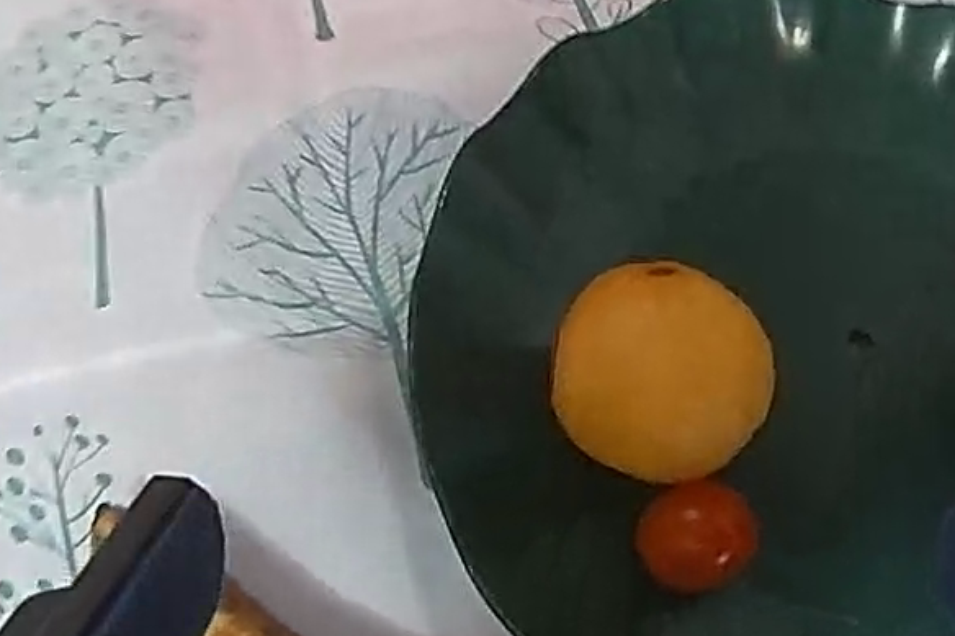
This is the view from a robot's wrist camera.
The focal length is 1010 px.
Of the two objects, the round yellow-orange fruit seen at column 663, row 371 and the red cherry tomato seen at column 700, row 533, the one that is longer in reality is the round yellow-orange fruit.
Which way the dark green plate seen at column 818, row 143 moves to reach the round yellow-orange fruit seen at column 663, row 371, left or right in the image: left.
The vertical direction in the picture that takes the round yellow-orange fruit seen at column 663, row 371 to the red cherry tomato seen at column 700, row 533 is down.
